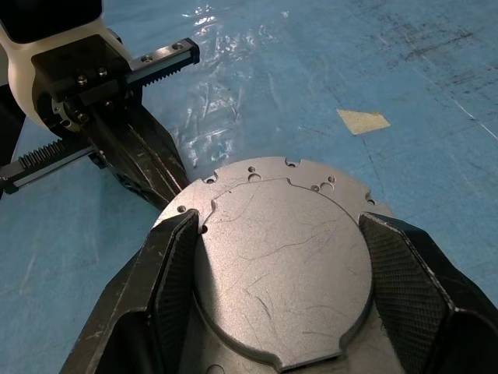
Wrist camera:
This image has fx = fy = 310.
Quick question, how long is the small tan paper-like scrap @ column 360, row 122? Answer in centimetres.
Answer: 2.9 cm
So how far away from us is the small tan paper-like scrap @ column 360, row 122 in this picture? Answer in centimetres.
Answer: 20.5 cm
